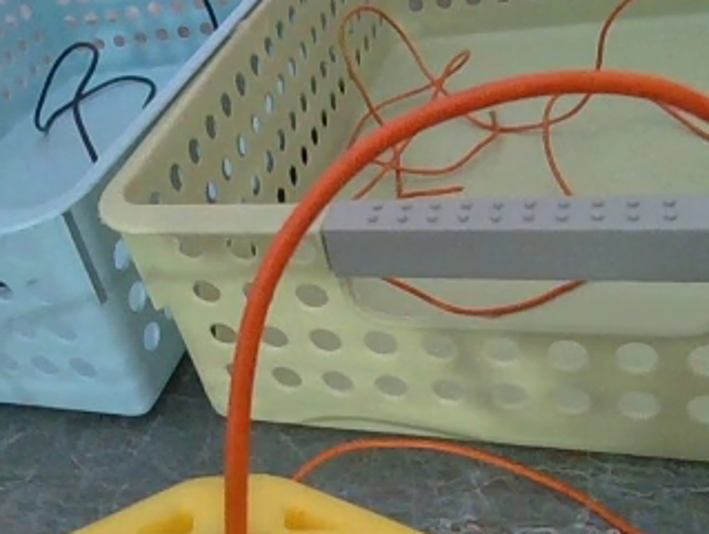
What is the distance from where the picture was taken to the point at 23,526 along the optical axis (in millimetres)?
243

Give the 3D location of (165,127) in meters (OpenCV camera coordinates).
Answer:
(-0.054, -0.040, 0.243)

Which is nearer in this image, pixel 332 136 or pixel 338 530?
pixel 338 530

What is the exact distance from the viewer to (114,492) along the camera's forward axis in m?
0.248

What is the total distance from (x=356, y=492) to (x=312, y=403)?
26 mm

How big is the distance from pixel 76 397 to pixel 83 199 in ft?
0.256

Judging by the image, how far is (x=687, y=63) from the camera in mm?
379

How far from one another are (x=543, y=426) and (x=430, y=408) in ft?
0.092

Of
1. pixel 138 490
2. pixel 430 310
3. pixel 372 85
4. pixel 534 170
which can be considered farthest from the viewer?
pixel 372 85

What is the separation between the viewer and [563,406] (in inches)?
8.65

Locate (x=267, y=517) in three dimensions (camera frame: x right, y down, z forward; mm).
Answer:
(-8, 23, 82)

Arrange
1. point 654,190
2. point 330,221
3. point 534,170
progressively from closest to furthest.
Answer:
point 330,221 → point 654,190 → point 534,170

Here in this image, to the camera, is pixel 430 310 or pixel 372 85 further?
pixel 372 85

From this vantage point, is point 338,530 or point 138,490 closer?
point 338,530

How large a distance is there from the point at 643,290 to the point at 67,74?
367 millimetres

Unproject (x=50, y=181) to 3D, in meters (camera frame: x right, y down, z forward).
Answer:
(-0.148, -0.041, 0.407)

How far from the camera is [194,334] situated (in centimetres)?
23.9

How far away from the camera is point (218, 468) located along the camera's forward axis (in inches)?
9.83

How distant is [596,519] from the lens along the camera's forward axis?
0.218 metres

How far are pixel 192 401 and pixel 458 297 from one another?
91mm

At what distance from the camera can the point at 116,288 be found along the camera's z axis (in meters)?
0.237

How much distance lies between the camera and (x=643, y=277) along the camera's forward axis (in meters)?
0.175

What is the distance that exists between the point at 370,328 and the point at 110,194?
0.242 feet
